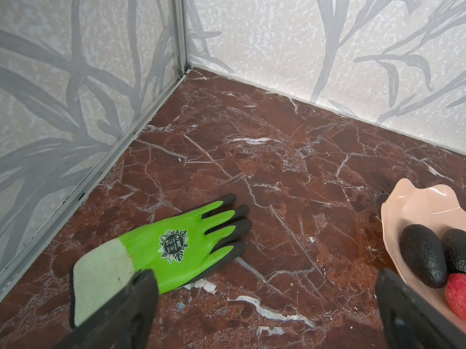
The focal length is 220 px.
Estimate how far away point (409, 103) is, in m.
0.607
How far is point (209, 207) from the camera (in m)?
0.360
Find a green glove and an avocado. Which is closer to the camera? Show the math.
Green glove: pixel (182, 246), depth ~ 32.3 cm
Avocado: pixel (420, 243), depth ~ 36.5 cm
Comparison: 32.3 < 36.5
Answer: green glove
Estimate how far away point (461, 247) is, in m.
0.370
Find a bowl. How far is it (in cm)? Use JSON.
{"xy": [429, 206], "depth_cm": 44.2}
